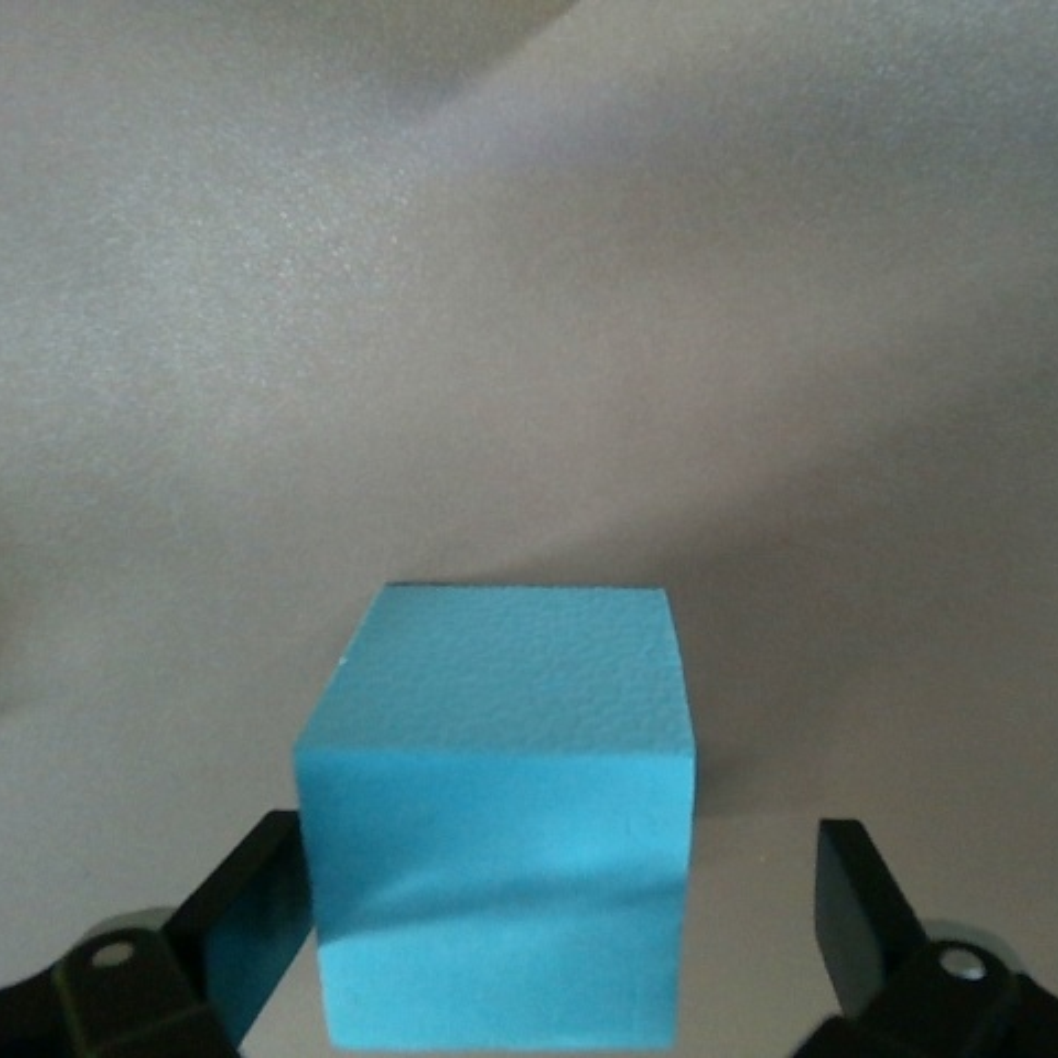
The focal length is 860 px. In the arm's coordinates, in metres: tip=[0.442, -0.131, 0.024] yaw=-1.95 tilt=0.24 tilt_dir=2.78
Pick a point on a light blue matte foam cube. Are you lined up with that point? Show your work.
Light blue matte foam cube: at (497, 754)
Going straight down, the gripper lands at: (565, 861)
Offset right in the picture: about -0.008 m
Offset up in the picture: about 0.041 m
Picture right, in the arm's axes = (cos(yaw), sin(yaw)) = (cos(-1.95), sin(-1.95)) = (-0.370, -0.929)
Picture up, in the arm's axes = (-sin(yaw), cos(yaw)) = (0.929, -0.370)
Move = offset right * picture right + offset up * picture up = -0.008 * (-0.370, -0.929) + 0.041 * (0.929, -0.370) = (0.041, -0.008) m
Goal = tip + move = (0.442, -0.131) + (0.041, -0.008) = (0.483, -0.139) m
Distance to move = sqrt(0.041^2 + (-0.008)^2) = 0.042 m
Lined up (within 0.02 m)? 0.042 >= 0.02, so no
